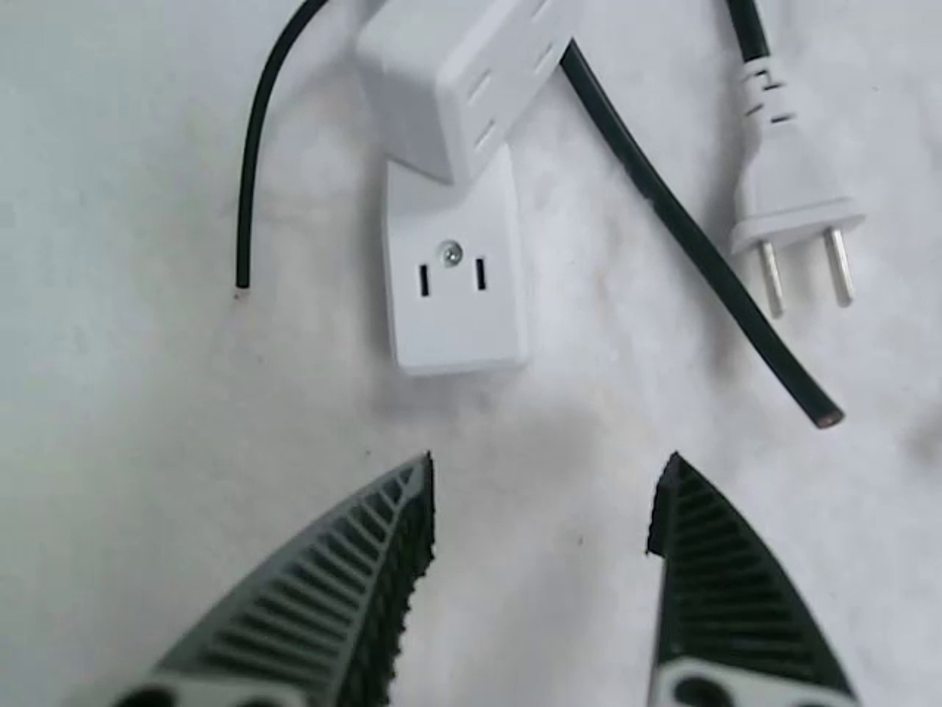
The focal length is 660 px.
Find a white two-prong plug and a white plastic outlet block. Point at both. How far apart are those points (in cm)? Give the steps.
White two-prong plug: pixel (789, 198), depth ≈ 12.9 cm
White plastic outlet block: pixel (457, 293), depth ≈ 13.6 cm
Offset in the image plane ≈ 6.7 cm
Depth offset = 13.6 - 12.9 = 0.7 cm
Straight-line distance = √(offset in the image plane² + depth offset²) = √(6.7² + 0.7²) = 6.7 cm
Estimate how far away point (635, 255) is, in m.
0.146
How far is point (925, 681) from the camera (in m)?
0.128
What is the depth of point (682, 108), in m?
0.145
